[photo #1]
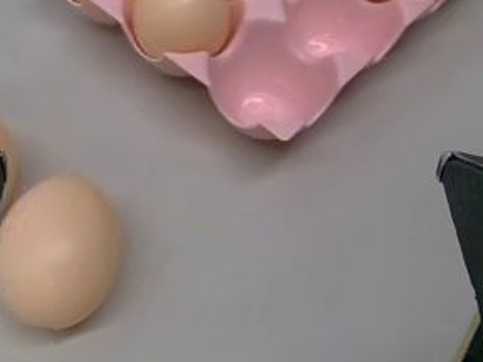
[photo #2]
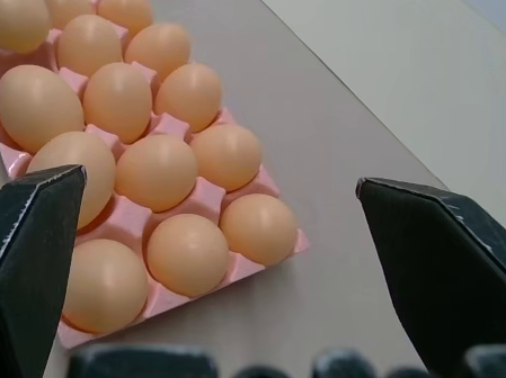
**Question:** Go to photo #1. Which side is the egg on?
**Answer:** left

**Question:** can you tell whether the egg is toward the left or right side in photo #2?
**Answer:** left

